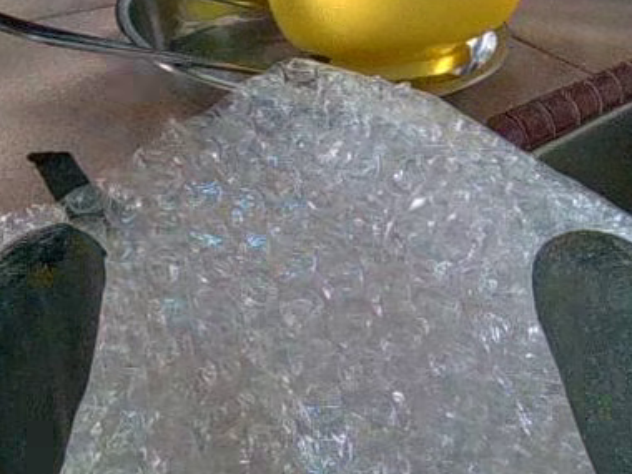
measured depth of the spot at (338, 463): 12.5 centimetres
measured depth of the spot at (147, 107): 26.8 centimetres
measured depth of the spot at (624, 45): 35.9 centimetres
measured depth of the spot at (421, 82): 26.5 centimetres
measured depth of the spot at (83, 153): 24.2 centimetres
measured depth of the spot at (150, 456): 12.7 centimetres
